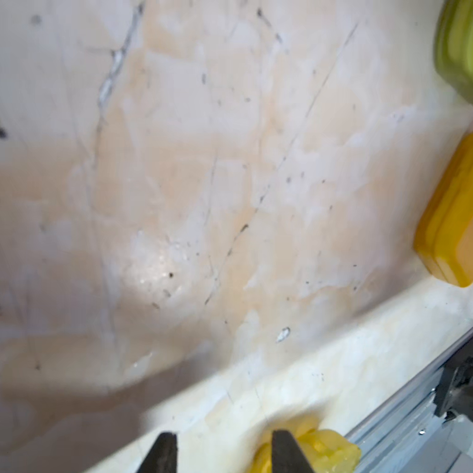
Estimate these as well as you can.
The orange-yellow pillbox at (470,210): still ahead of the fingertips after they advance 5 cm in the direction they face? Answer yes or no.
Yes.
sideways and vertical correction to aim the gripper at the orange-yellow pillbox at (470,210)?
Right 12.8 cm and up 4.3 cm.
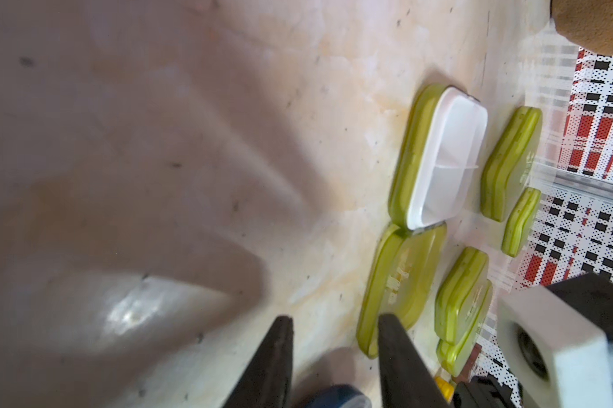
sideways and vertical correction to aim the gripper at the navy box at (332,407)?
Left 0.0 cm and down 6.9 cm.
